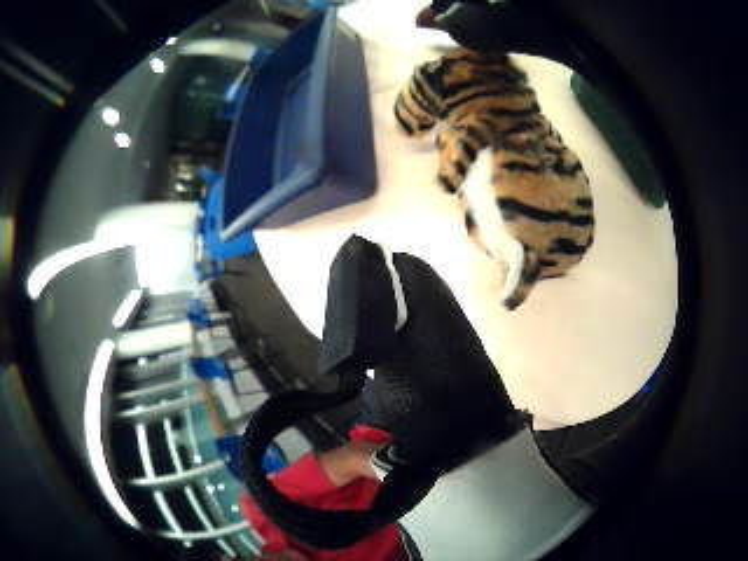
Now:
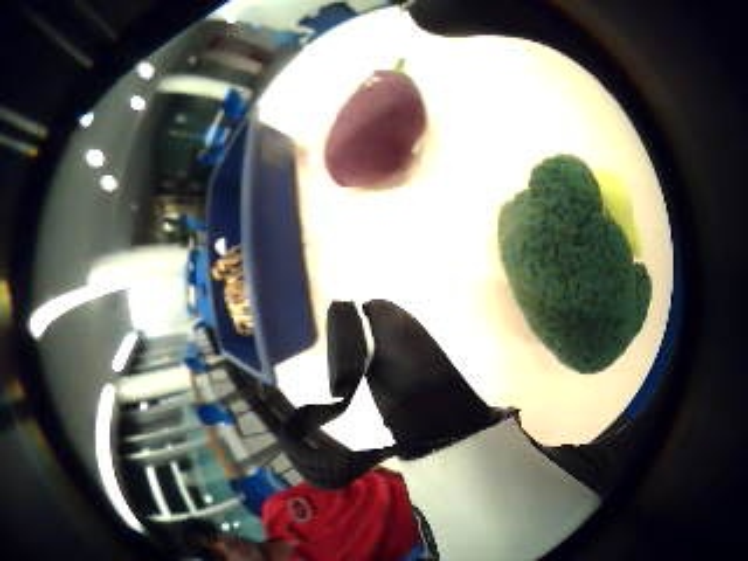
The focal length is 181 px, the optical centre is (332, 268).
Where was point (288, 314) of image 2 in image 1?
[351, 134]
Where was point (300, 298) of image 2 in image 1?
[363, 131]
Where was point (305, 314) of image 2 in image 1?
[368, 152]
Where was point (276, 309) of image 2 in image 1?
[339, 117]
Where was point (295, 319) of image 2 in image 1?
[358, 146]
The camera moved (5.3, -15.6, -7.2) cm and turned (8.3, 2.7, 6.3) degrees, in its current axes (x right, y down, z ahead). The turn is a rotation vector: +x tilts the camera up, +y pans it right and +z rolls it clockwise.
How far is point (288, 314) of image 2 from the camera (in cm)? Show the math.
In image 1: (351, 134)
Lens distortion: too large to triangulate
Estimated depth: about 22.3 cm
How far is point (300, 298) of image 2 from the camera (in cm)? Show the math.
In image 1: (363, 131)
Lens distortion: too large to triangulate
Estimated depth: about 24.3 cm
